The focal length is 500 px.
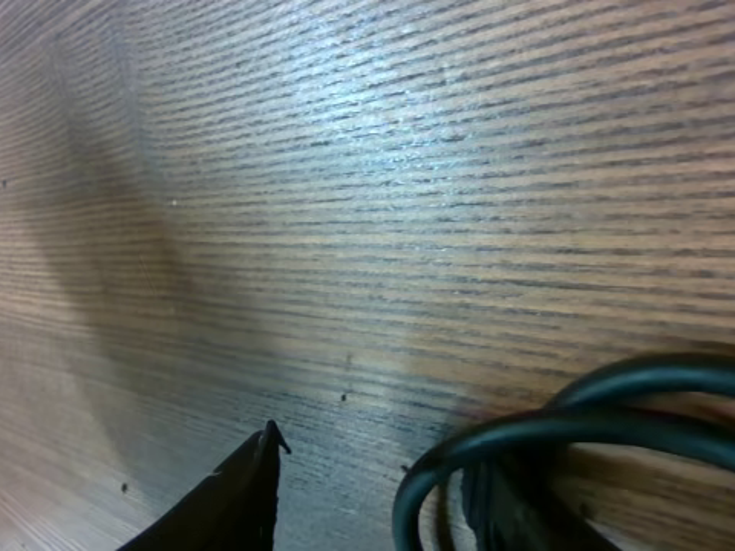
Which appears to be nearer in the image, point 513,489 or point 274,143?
point 513,489

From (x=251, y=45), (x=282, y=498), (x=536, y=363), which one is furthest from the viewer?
(x=282, y=498)

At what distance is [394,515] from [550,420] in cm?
4.5

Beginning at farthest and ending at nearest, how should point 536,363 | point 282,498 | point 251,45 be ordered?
point 282,498 > point 251,45 > point 536,363

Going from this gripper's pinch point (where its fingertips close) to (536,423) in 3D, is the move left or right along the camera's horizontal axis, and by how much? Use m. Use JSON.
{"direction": "right", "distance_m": 0.027}

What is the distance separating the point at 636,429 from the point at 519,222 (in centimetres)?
3.7

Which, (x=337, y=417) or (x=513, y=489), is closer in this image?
(x=513, y=489)

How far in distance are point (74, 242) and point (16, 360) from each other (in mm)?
104

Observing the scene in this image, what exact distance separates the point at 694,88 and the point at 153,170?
0.129m

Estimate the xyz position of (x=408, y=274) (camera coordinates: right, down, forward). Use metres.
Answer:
(0.008, 0.000, 0.100)

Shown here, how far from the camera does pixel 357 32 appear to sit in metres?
0.093

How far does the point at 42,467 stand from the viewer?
255 mm

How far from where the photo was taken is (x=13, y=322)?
0.232 metres

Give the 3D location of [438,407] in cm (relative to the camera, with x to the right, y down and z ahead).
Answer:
(1.5, 2.7, 10.3)

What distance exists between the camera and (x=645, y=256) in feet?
0.243

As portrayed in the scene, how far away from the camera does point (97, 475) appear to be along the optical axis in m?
0.216

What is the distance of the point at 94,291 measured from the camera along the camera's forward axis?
0.178 m

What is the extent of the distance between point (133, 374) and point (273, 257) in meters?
0.089

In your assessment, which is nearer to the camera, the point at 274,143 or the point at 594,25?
the point at 594,25

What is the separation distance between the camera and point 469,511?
0.098 meters

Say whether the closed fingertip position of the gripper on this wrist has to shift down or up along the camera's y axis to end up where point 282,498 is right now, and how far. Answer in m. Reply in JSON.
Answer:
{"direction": "down", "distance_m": 0.029}

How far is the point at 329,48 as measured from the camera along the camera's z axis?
0.320ft

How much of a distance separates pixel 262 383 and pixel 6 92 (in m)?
0.149

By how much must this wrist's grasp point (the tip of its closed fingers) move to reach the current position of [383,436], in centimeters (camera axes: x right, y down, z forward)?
(0.2, 0.2, 1.9)

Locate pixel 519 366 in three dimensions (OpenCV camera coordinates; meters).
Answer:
(0.028, 0.017, 0.090)

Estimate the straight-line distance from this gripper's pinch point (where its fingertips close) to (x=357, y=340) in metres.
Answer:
0.026

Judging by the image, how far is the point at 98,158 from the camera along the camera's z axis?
15.7 cm
